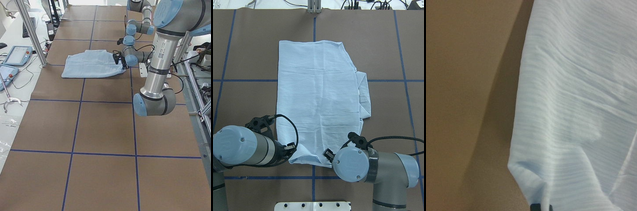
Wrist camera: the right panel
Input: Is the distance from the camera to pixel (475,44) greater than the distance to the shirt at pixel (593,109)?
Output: Nope.
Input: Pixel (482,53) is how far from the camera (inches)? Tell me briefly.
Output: Pixel (482,53) is at a depth of 7.6 in.
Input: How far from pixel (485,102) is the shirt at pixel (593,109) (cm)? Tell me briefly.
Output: Measured in 3D, the distance from the shirt at pixel (593,109) to pixel (485,102) is 11.4 cm.
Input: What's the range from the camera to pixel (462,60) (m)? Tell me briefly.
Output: Pixel (462,60) lies at roughly 0.188 m from the camera.
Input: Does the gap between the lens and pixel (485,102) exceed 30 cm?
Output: Nope.
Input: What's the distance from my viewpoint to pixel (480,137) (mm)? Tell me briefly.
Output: The estimated depth of pixel (480,137) from the camera is 195 mm.
